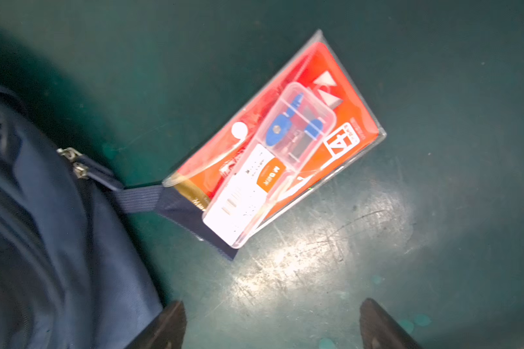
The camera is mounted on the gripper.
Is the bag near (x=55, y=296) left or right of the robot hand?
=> Left
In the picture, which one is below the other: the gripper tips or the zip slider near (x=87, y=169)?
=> The gripper tips
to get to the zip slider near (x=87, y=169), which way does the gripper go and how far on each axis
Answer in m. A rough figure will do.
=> Left: 0.16 metres, up: 0.01 metres, forward: 0.12 metres
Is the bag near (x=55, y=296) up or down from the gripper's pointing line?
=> Down
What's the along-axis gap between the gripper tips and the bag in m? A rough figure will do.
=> 0.06 metres
